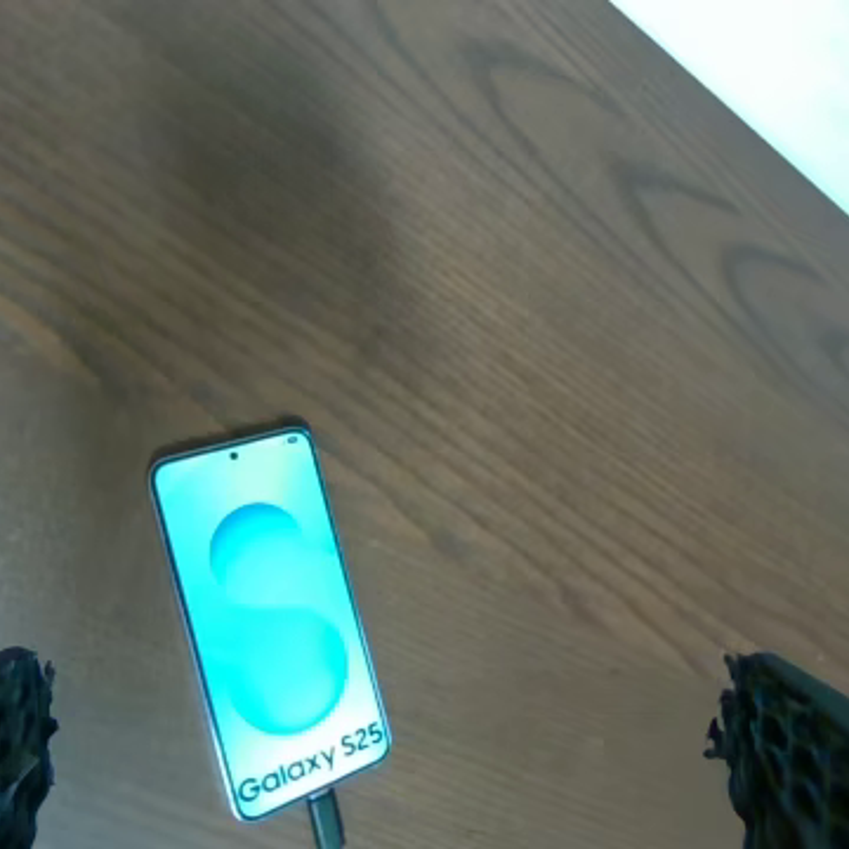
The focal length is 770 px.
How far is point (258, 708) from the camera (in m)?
0.302
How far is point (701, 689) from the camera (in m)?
0.421
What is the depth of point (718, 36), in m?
0.465
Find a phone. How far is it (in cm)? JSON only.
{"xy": [300, 734], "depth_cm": 30.9}
